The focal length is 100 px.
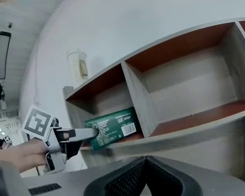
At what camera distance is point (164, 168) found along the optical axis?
6.4 cm

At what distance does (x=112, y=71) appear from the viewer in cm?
28.6

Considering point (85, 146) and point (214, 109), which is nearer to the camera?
point (214, 109)

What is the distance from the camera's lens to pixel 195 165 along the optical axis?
240 mm

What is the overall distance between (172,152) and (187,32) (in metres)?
0.384

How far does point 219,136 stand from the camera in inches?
7.85

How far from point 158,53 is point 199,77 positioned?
0.157m

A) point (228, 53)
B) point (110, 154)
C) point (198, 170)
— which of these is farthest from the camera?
point (110, 154)

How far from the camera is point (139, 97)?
25.4 cm

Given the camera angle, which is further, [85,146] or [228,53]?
[85,146]

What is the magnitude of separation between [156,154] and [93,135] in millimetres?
252

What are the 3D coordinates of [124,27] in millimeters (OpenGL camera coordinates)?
(-6, 317, -393)

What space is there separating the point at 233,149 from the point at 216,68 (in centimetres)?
30.1

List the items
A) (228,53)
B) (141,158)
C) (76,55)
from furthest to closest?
(76,55) > (228,53) > (141,158)

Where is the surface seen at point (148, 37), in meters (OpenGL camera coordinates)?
(0.087, 0.237, -0.335)

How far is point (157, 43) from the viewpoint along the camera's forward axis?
19.8 cm

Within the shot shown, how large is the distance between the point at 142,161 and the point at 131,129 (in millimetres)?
209

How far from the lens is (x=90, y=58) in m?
0.500

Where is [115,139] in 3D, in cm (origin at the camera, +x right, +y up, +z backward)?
(-2.6, -12.2, -27.7)

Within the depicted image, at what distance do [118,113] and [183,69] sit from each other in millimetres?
256

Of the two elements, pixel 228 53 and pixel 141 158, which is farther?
pixel 228 53

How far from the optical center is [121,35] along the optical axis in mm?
401

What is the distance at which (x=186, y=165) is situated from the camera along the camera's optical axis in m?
0.062
